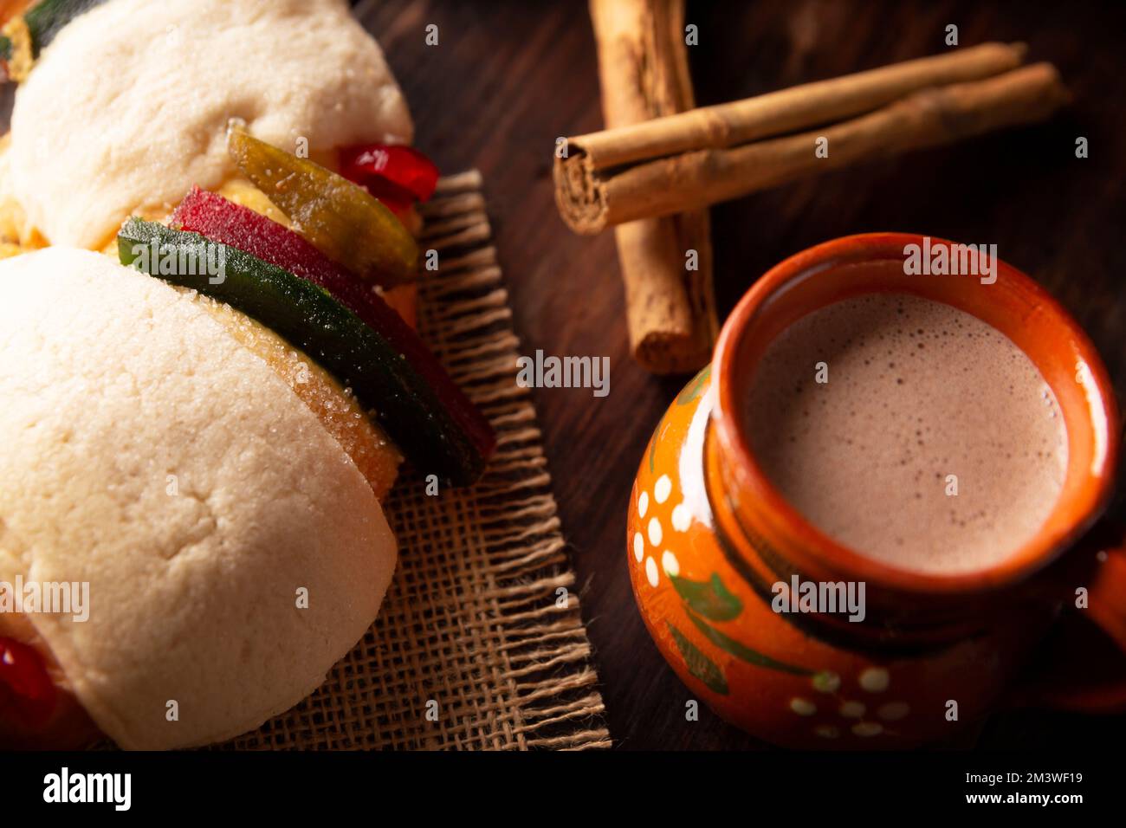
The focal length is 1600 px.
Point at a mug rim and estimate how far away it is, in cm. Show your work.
Pixel: (834, 550)
Edges: (720, 333), (1084, 529)
Size in pixels = sqrt((1084 - 720)**2 + (529 - 333)**2) = 413 px
Physical size ~ 7.6 cm
Distance = focal length * physical size / size in pixels = 1600 * 7.6 / 413 = 29.4 cm
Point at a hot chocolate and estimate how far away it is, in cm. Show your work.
Pixel: (909, 433)
Edges: (760, 363), (1055, 501)
Size in pixels = sqrt((1055 - 760)**2 + (501 - 363)**2) = 326 px
Physical size ~ 6.3 cm
Distance = focal length * physical size / size in pixels = 1600 * 6.3 / 326 = 30.9 cm
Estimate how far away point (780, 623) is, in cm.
31.4
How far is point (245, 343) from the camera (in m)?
0.355
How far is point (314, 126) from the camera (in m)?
0.383
